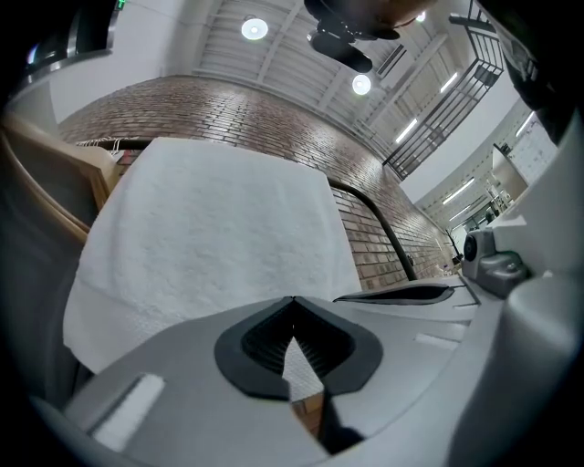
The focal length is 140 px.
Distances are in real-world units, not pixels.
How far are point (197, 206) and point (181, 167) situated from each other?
0.283ft

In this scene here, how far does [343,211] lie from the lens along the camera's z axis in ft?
2.409

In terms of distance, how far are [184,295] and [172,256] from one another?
42 mm

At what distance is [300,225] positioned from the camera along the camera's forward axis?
220 millimetres

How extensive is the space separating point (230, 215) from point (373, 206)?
449 mm

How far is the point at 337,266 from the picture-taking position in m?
0.213

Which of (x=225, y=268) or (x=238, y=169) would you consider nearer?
(x=225, y=268)

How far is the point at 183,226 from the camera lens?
135 millimetres

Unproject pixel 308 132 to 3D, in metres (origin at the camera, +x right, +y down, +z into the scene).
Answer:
(0.186, -1.134, 1.352)

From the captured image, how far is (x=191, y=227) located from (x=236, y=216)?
0.058 meters

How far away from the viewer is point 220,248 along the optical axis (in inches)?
5.71

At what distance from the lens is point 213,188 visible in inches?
7.02

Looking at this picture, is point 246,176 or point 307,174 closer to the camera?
point 246,176

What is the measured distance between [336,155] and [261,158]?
4.425 feet

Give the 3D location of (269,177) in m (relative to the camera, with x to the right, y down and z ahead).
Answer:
(-0.042, -0.103, 0.243)

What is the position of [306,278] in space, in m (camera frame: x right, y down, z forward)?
(0.018, 0.061, 0.178)

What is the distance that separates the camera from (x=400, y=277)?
0.709 meters

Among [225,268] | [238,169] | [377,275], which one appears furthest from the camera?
[377,275]

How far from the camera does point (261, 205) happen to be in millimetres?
203

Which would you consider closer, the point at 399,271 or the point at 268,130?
the point at 399,271

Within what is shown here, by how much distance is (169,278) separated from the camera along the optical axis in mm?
104

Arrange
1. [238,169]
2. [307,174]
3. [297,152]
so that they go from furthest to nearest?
[297,152], [307,174], [238,169]

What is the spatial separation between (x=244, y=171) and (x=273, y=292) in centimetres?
20.1
